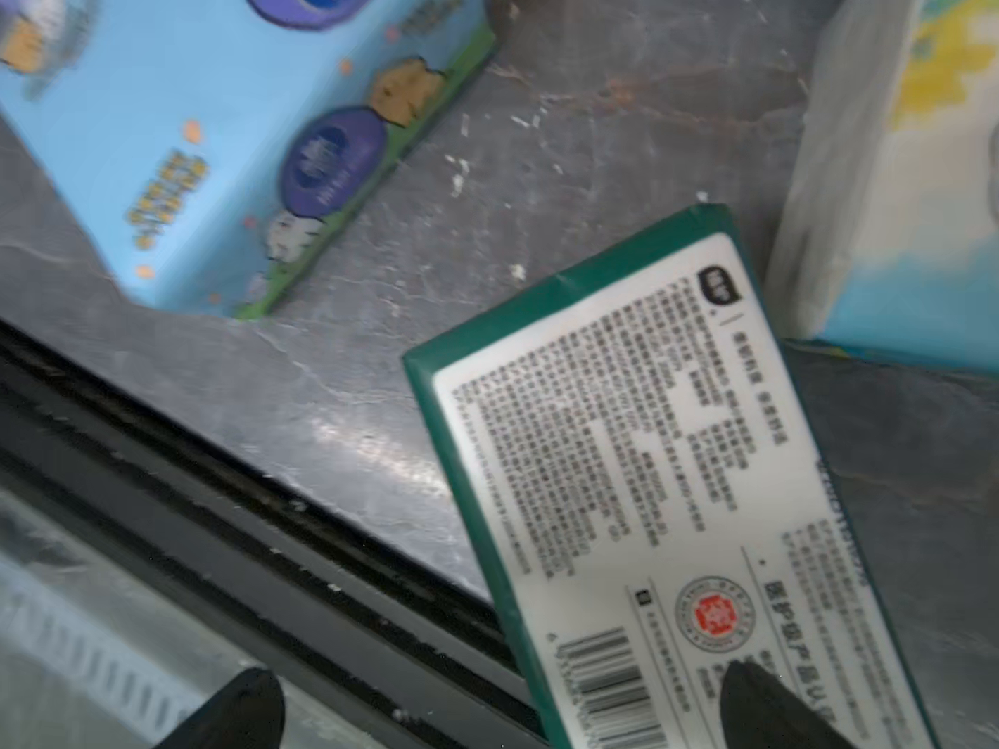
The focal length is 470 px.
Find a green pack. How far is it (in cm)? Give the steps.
Location: (644, 484)
Edge pixels: (504, 628), (836, 496)
Size in pixels = sqrt((836 - 504)^2 + (628 - 496)^2) = 357 px
Actual size ≈ 8.5 cm
Distance = focal length * actual size / size in pixels = 470 * 8.5 / 357 = 11.2 cm
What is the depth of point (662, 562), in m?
0.115
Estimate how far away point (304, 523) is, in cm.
20.6
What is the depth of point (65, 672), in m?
0.239
